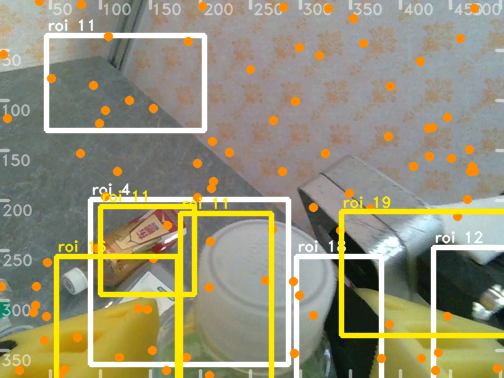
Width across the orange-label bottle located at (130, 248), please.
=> approximately 6.2 cm
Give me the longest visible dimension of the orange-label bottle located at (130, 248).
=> approximately 18.5 cm
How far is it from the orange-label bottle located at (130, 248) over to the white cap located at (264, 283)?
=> approximately 39.8 cm
